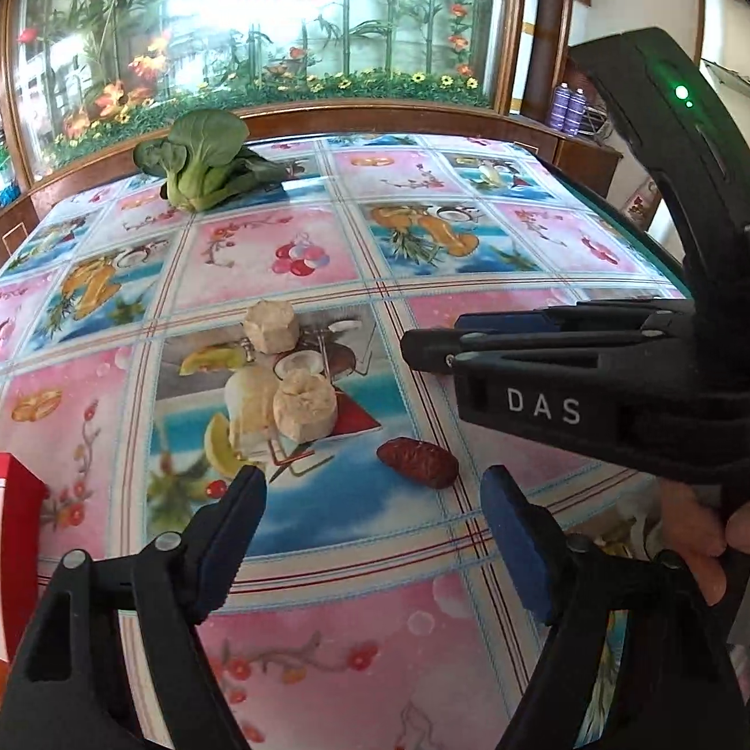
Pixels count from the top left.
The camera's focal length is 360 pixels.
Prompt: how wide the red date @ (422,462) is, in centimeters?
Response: 1.6 cm.

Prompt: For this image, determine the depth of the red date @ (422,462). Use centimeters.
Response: 12.9 cm.

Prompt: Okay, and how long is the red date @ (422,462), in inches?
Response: 1.2 in.

